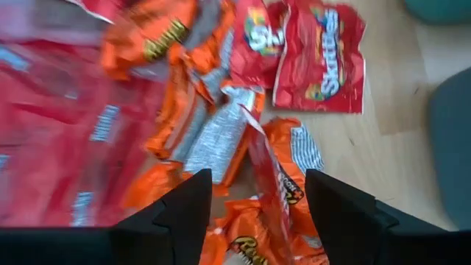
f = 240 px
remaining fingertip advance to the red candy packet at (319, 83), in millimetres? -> 65 millimetres
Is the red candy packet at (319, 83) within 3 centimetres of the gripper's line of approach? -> Nope
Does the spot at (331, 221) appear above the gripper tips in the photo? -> Nope
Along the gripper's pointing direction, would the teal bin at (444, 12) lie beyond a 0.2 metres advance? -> Nope
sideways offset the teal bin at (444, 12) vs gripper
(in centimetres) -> Right by 13.3 centimetres
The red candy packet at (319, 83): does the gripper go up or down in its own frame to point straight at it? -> Up
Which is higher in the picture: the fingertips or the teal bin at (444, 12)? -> The teal bin at (444, 12)
